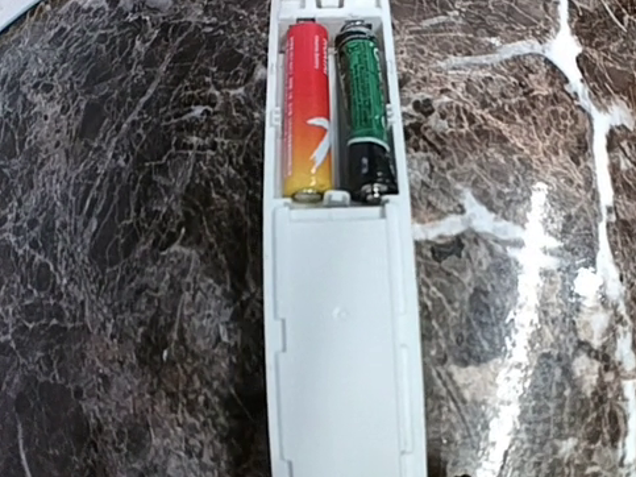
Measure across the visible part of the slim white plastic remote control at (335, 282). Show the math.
Actual size ≈ 2.8 cm
Endpoints: (263, 286), (414, 278)
Size in the image = √((414 − 263)² + (286 − 278)²) = 151 px
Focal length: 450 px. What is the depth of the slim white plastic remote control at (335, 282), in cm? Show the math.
Distance from the camera = focal length × actual size ÷ size in the image = 450 × 2.8 ÷ 151 = 8.3 cm
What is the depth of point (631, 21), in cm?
13.0
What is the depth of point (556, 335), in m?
0.106
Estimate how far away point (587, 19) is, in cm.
12.8
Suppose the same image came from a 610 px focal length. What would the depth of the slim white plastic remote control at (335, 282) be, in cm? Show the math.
Distance from the camera = focal length × actual size ÷ size in the image = 610 × 2.8 ÷ 151 = 11.3 cm
